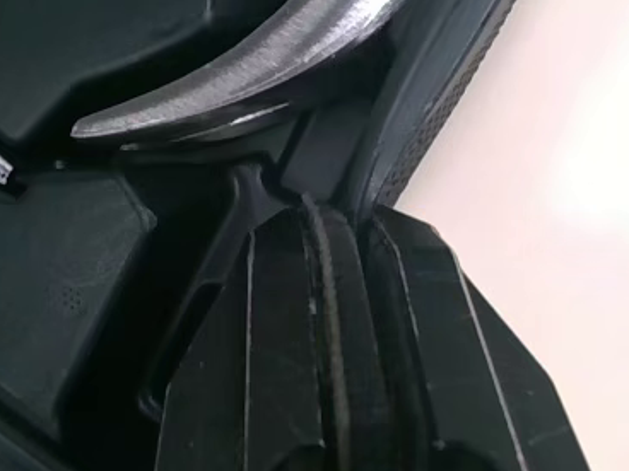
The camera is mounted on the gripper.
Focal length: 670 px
Check whether the spot at pixel (x=147, y=139) lies at a greater depth than the spot at pixel (x=529, y=246). Write 1 for yes and 0 for no.
=> 0
Between the spot at pixel (x=441, y=277) and the spot at pixel (x=209, y=261), what's closest to the camera?
=> The nearer one is the spot at pixel (x=441, y=277).
What's the spatial distance between the spot at pixel (x=173, y=340) and the spot at pixel (x=616, y=152)?
=> Just about 85 mm.
From the spot at pixel (x=147, y=139), how far is the spot at pixel (x=441, y=277)?
=> 51 mm
What's the additional depth of the spot at pixel (x=616, y=152) compared with the spot at pixel (x=245, y=86)?
=> 29 mm.
how far away is the spot at pixel (x=173, y=340) from the camera in this shot
=> I'd say 106 mm.
